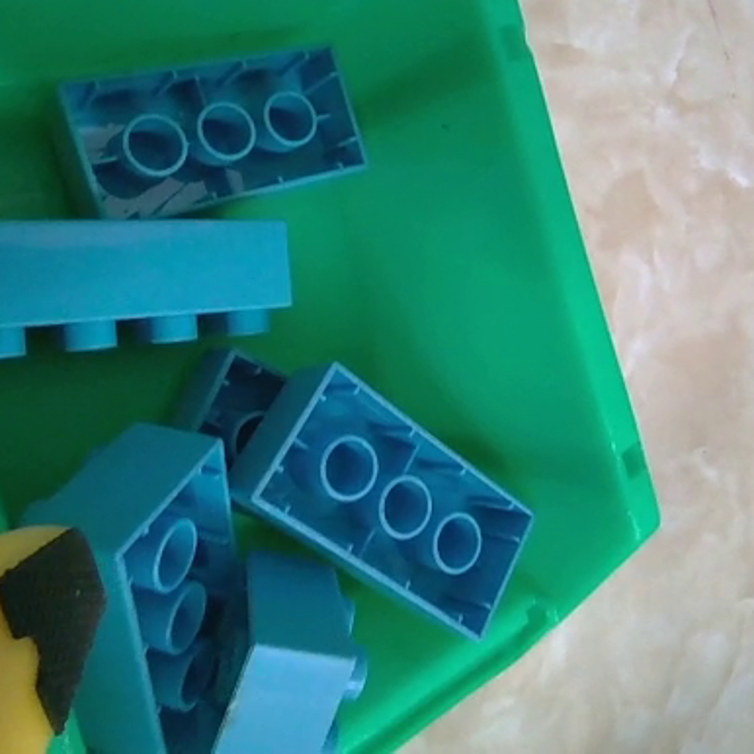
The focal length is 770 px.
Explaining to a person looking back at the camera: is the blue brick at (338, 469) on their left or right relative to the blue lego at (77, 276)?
left
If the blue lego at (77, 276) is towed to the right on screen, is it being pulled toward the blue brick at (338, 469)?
yes
